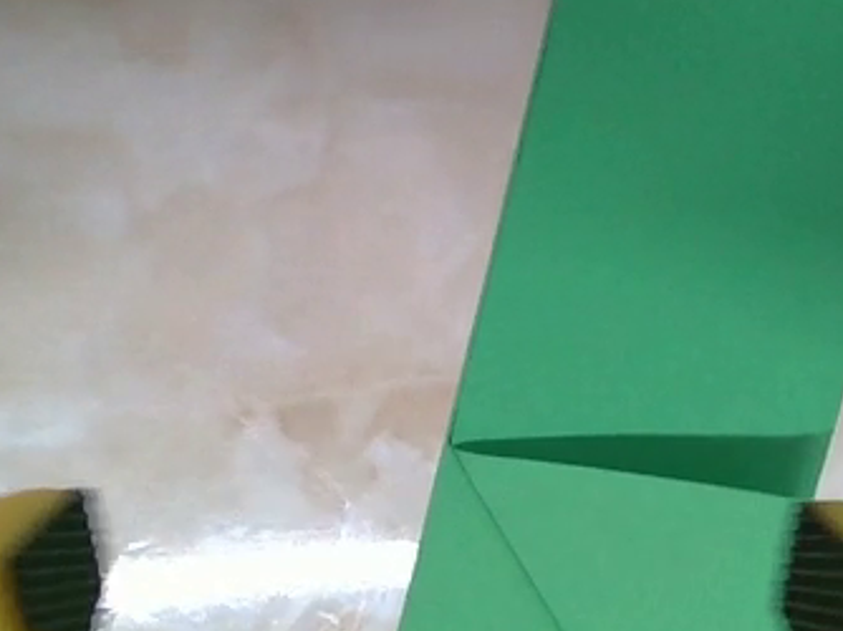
Pointing the fingers straight at the paper @ (730, 97) calls for a shift of 5.4cm right and 0.5cm up.
The image puts the paper @ (730, 97) at a depth of 18.5cm.
